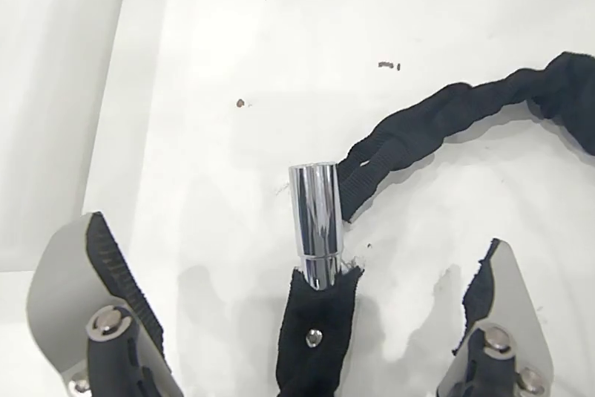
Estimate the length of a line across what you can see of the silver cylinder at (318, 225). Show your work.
Actual size ~ 1.6 cm
Edge pixels: (295, 229), (342, 223)
Size in the image = sqrt((342 - 295)**2 + (229 - 223)**2) = 47 px
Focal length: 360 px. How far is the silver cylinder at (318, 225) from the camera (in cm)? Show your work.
Distance = focal length * actual size / size in the image = 360 * 1.6 / 47 = 12.3 cm
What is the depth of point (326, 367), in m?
0.138
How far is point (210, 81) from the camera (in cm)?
20.4
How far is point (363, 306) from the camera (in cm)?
15.4
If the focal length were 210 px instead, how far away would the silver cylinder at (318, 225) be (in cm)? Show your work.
Distance = focal length * actual size / size in the image = 210 * 1.6 / 47 = 7.1 cm
